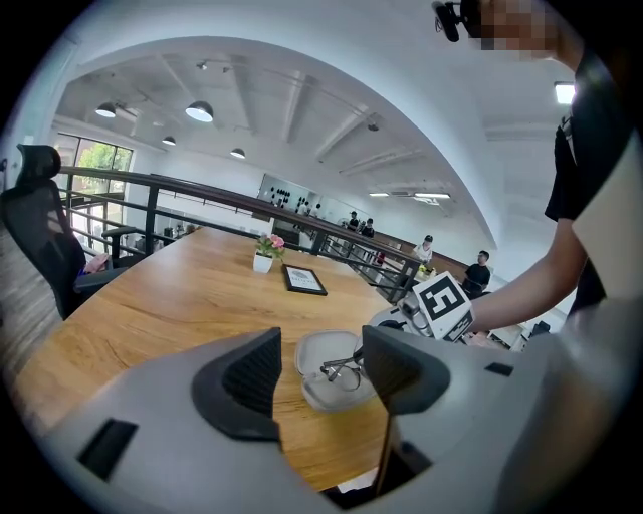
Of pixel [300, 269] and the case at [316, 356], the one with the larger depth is pixel [300, 269].
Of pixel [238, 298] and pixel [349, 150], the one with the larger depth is pixel [349, 150].
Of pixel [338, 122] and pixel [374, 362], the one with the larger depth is pixel [338, 122].
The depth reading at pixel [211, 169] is 4.21 m.
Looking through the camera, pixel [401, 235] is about 5.05 m away.
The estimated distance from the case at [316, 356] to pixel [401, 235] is 5.65 m.
